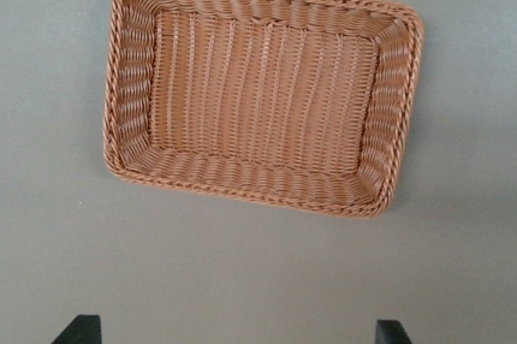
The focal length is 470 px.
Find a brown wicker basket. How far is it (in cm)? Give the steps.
Position in the image: (262, 92)
Edge pixels: (108, 67), (409, 115)
Size in the image = sqrt((409 - 108)**2 + (115 - 67)**2) = 305 px
Real size ~ 34.3 cm
Depth = focal length * real size / size in the image = 470 * 34.3 / 305 = 52.9 cm
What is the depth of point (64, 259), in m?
0.639
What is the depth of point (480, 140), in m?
0.584
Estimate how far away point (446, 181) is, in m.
0.596
